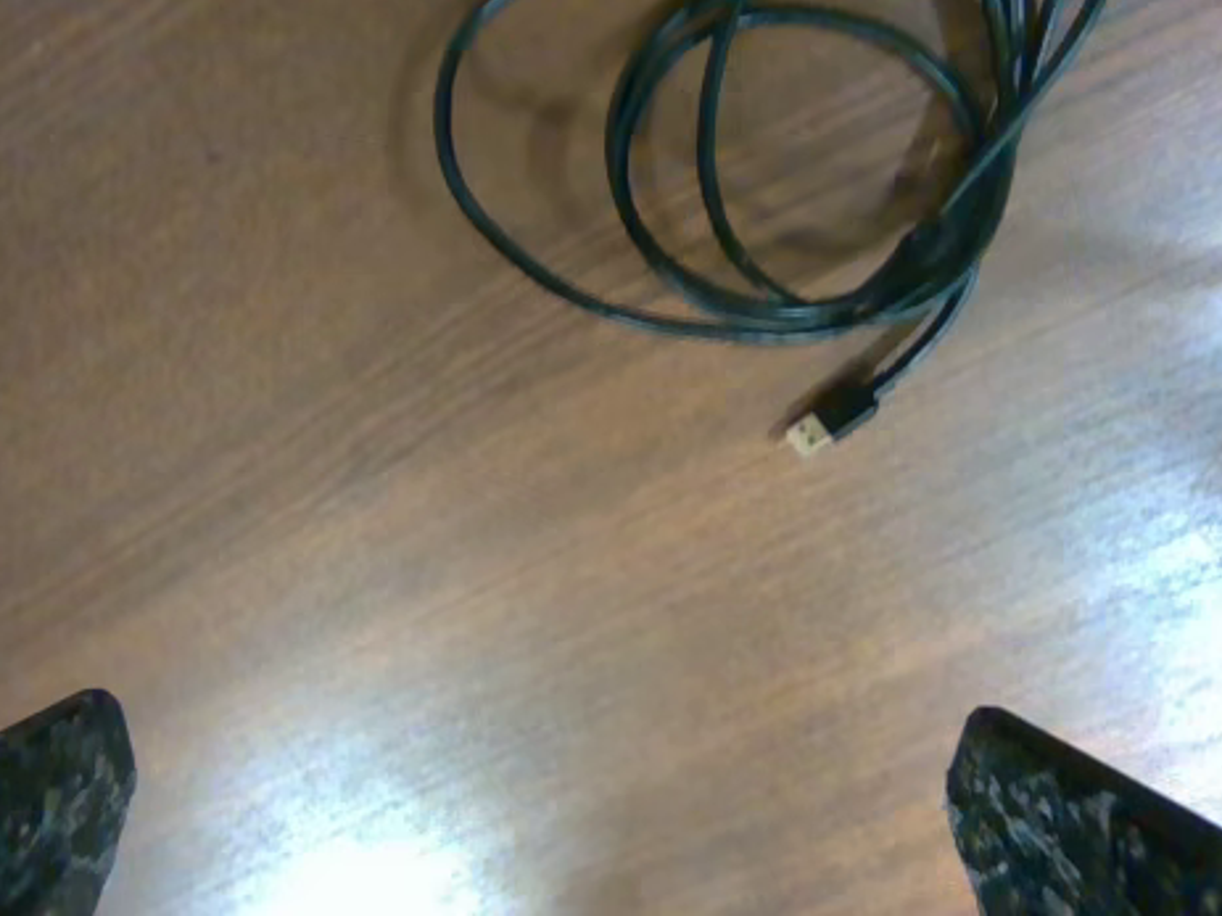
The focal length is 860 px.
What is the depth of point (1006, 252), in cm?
29.3
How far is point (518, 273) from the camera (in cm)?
30.9
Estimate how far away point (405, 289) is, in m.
0.313
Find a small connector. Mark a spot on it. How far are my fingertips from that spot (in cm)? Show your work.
Where the fingertips would meet: pixel (550, 745), depth ≈ 9.5 cm
Small connector: pixel (840, 410), depth ≈ 30.9 cm
Forward = object depth - fingertip depth = 30.9 - 9.5 = 21.4 cm
Right of the fingertips ≈ 10.3 cm
Down from the fingertips ≈ -4.5 cm
Straight-line distance = sqrt(forward^2 + right^2 + down^2) = sqrt(21.4^2 + 10.3^2 + (-4.5)^2) = 24.2 cm
